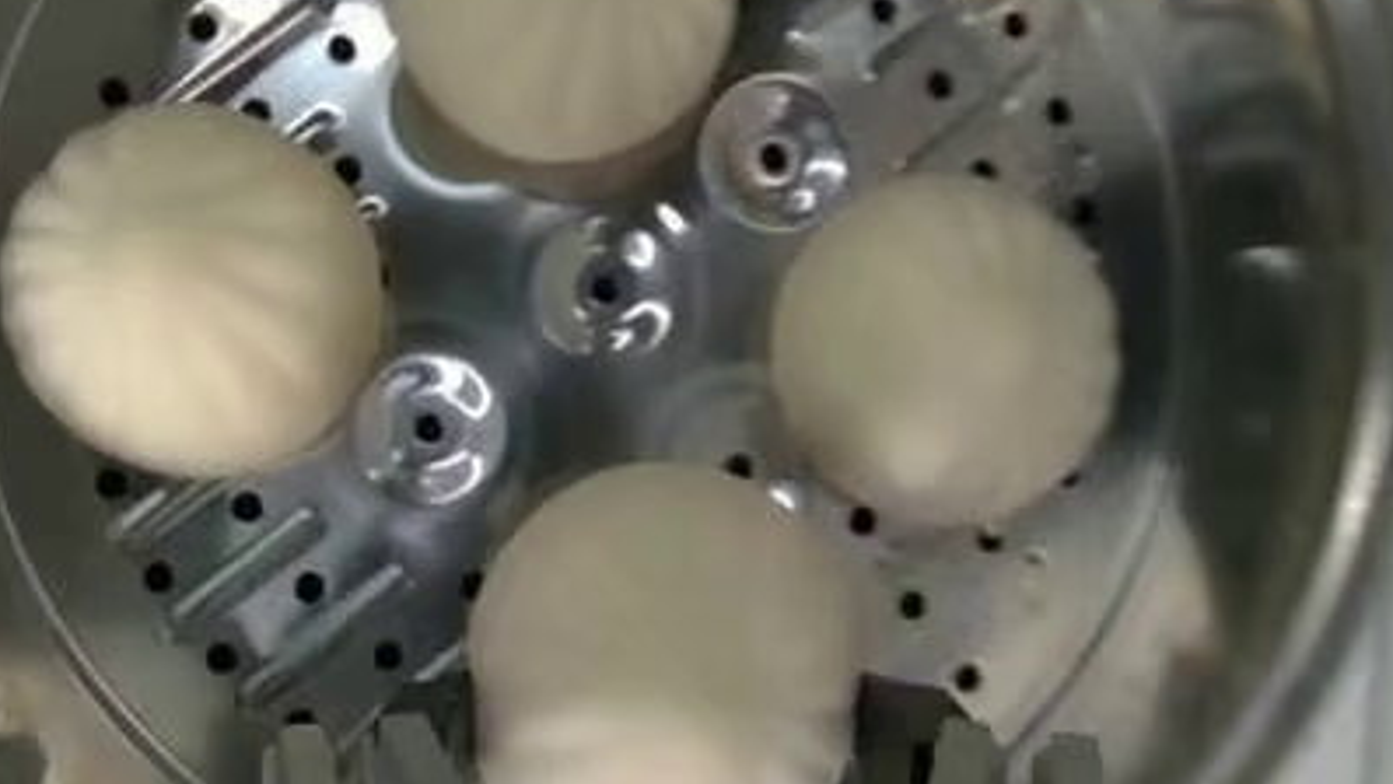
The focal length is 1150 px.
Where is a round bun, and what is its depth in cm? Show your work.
Pixel: (190, 260)
Edge pixels: (46, 173), (336, 415)
Apparent span = sqrt((336 - 46)^2 + (415 - 173)^2) = 378 px
Actual span ≈ 7.2 cm
Distance = focal length * actual span / apparent span = 1150 * 7.2 / 378 = 21.9 cm
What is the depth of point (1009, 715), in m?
0.267
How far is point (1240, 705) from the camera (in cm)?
20.0
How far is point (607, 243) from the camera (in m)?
0.264
